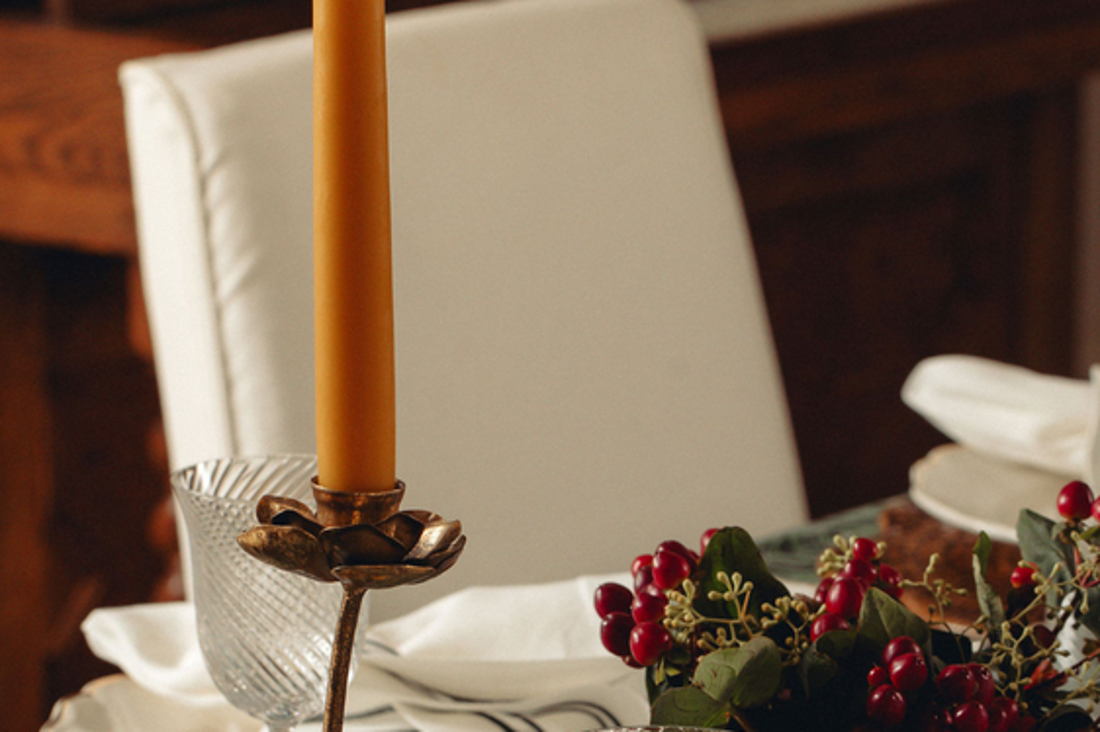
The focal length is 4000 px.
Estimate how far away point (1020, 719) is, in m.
1.333
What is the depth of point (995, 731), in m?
1.318
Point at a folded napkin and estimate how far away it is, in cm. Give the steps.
Pixel: (421, 693)
Opposite edges: (92, 650), (644, 701)
Span in the image = √((644 - 92)² + (701 - 650)²) = 554 px
Physical span ≈ 21.6 cm
Depth = focal length · physical span / span in the image = 4000 · 21.6 / 554 = 156.0 cm
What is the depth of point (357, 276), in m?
1.136
